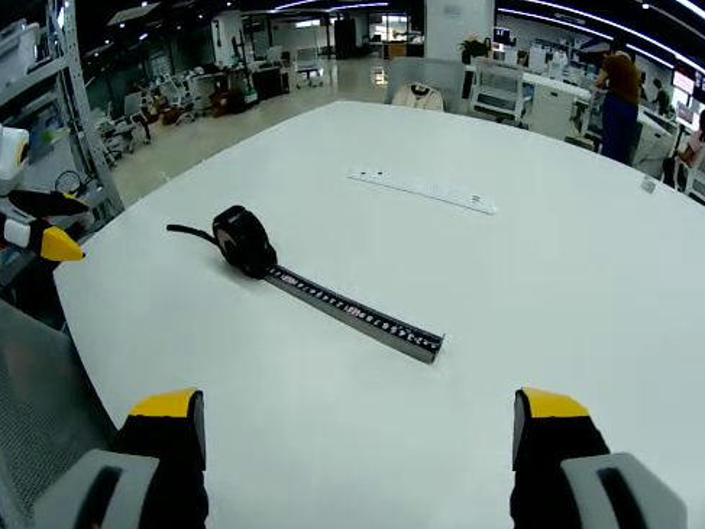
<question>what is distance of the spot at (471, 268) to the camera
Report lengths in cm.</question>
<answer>Estimated at 38.7 centimeters.</answer>
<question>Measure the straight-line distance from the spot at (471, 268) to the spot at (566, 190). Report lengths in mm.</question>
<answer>The distance is about 380 millimeters.</answer>
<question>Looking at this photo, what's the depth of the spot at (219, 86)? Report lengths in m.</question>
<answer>4.093 meters.</answer>
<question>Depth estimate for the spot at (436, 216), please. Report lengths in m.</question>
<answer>Approximately 0.479 meters.</answer>
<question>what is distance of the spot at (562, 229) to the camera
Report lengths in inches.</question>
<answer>The spot at (562, 229) sits about 17.2 inches away.</answer>
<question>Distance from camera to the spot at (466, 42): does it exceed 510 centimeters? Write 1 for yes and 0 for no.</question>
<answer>0</answer>
